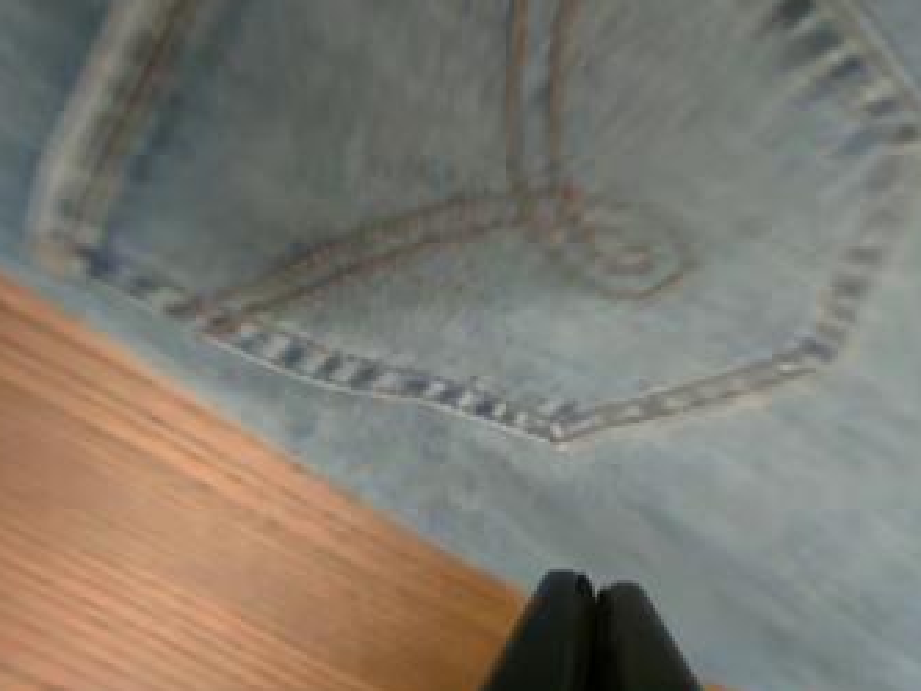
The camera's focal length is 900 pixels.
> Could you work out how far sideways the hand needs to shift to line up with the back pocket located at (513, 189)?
Left: 0.7 in.
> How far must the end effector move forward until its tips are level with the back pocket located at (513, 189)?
~4.3 in.
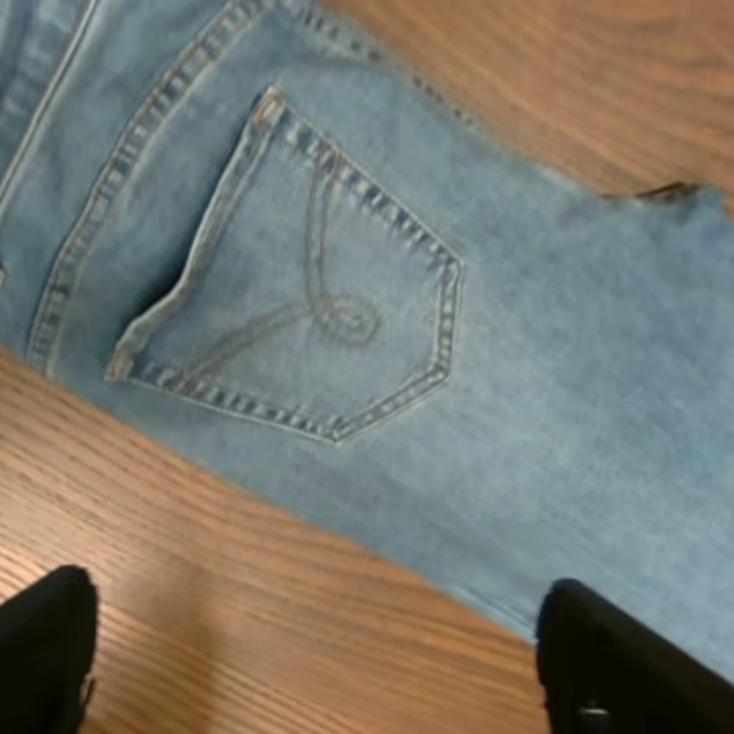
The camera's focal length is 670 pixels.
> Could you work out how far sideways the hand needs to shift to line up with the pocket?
Left: 0.4 in.
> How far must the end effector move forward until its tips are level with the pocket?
~9.3 in.
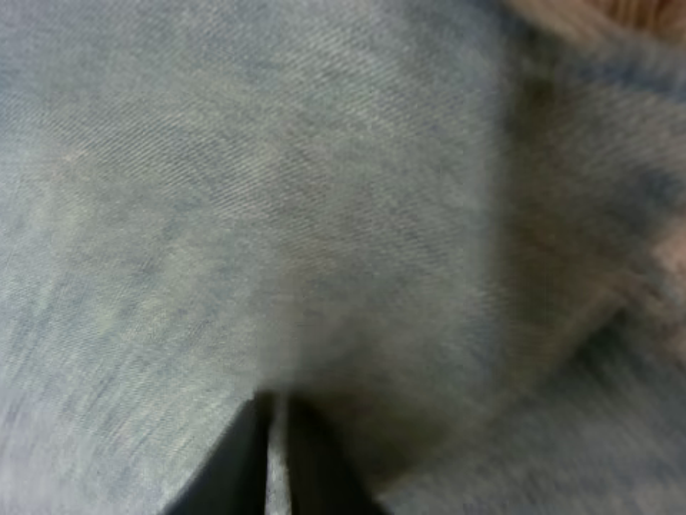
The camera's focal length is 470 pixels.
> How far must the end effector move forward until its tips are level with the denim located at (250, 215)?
~0.3 in.
